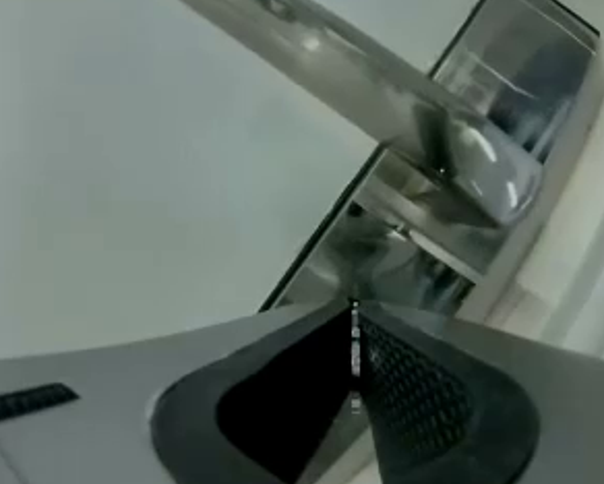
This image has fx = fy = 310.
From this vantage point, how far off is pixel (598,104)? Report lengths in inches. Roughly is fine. 4 inches
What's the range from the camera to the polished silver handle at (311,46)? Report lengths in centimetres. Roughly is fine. 7 centimetres
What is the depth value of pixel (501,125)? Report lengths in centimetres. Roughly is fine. 11 centimetres
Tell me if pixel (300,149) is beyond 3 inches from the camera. yes
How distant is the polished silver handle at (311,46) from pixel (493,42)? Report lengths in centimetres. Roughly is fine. 11 centimetres
